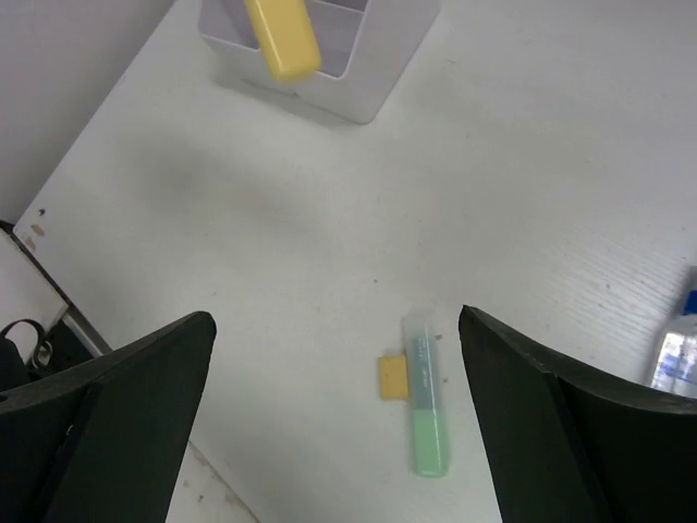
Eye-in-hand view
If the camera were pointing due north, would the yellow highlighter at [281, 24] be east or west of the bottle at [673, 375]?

West.

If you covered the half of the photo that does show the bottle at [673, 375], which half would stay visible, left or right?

Left.

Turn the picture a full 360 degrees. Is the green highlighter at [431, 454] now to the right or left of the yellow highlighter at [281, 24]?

Right.

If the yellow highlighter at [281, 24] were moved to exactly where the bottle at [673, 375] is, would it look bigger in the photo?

No.

